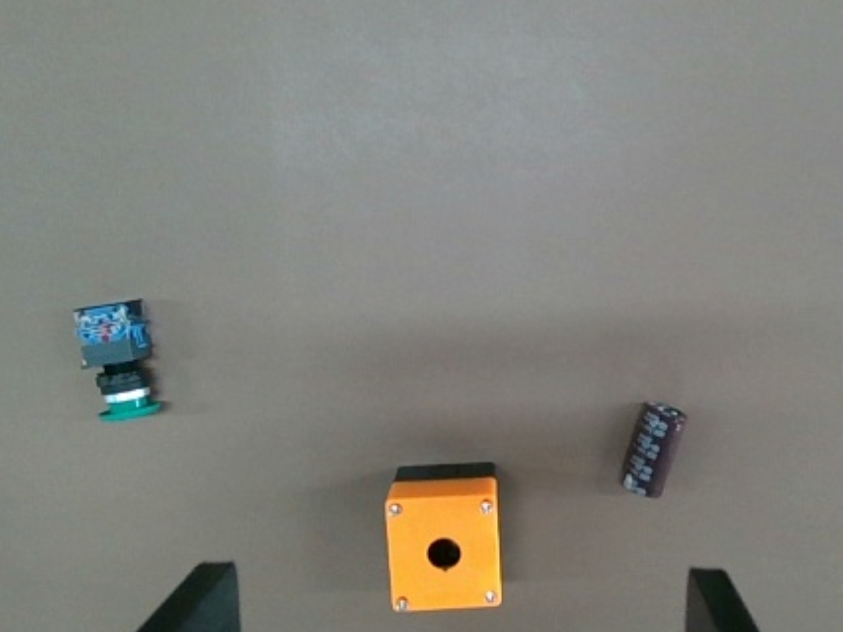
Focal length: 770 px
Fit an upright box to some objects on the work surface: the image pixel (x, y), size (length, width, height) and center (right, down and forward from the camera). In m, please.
- yellow control box: [443, 520], [0.082, 0.071, 0.062], [0.017, 0.148, 0.531] m
- black cylindrical capacitor: [652, 449], [0.064, 0.029, 0.027], [0.161, 0.093, 0.527] m

